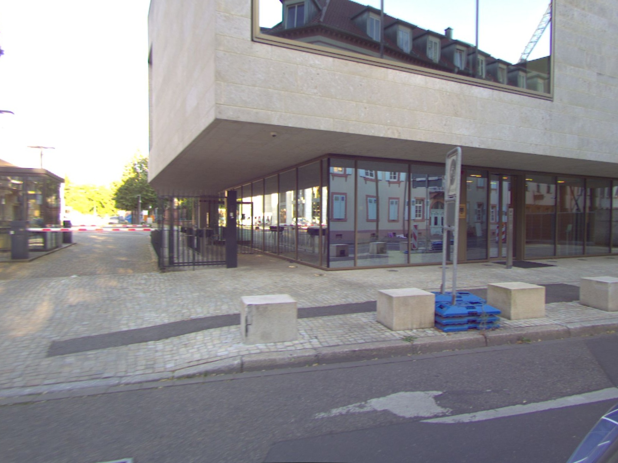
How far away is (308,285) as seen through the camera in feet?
26.1

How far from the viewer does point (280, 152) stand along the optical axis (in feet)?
32.8

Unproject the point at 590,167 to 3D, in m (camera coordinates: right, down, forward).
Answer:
(9.34, -2.06, 12.78)

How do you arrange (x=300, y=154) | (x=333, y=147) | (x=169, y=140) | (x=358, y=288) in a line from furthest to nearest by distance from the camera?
1. (x=169, y=140)
2. (x=300, y=154)
3. (x=333, y=147)
4. (x=358, y=288)

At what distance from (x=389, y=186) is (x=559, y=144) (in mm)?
19544

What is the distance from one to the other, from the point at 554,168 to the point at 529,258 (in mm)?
3199

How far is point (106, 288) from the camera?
7833 mm

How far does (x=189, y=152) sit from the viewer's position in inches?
390

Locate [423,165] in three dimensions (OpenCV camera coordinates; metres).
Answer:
(3.70, -2.06, 12.41)

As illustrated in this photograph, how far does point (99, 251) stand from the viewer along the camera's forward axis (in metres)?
15.5

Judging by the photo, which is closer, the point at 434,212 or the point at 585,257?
the point at 585,257

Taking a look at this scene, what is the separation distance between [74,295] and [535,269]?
10975 mm

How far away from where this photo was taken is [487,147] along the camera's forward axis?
30.6 feet

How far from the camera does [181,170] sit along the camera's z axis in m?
13.8

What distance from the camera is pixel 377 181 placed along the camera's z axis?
28.8m

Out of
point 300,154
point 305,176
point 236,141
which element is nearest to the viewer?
point 236,141

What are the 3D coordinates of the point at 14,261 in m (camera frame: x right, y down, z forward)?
(-8.84, 0.86, 11.46)

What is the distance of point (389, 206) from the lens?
29592 millimetres

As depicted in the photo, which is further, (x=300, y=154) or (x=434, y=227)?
(x=434, y=227)

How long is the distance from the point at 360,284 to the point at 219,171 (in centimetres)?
810

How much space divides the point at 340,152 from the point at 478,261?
561 cm

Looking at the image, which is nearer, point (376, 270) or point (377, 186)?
point (376, 270)

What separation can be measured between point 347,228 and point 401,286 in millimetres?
19216
